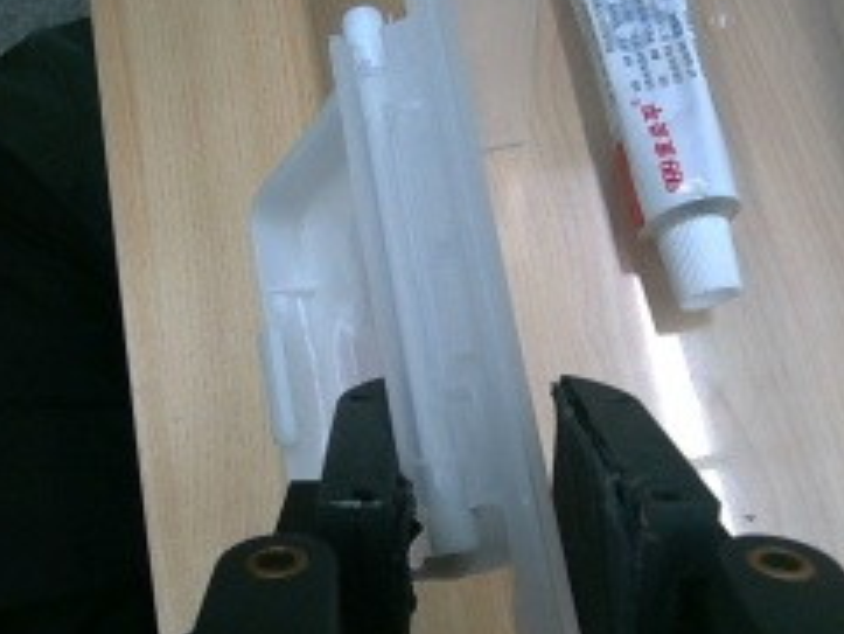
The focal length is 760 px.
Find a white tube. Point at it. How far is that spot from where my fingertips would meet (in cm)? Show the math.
Where the fingertips would meet: at (475, 436), depth ≈ 11.2 cm
White tube: at (656, 120), depth ≈ 16.1 cm
Ahead = object depth − fingertip depth = 16.1 − 11.2 = 4.9 cm
Right of the fingertips ≈ 4.2 cm
Down from the fingertips ≈ -6.4 cm
Distance = √(ahead² + right² + down²) = √(4.9² + 4.2² + (-6.4)²) = 9.1 cm
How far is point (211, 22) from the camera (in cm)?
20.2
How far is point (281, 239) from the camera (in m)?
0.137
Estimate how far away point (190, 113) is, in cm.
19.8
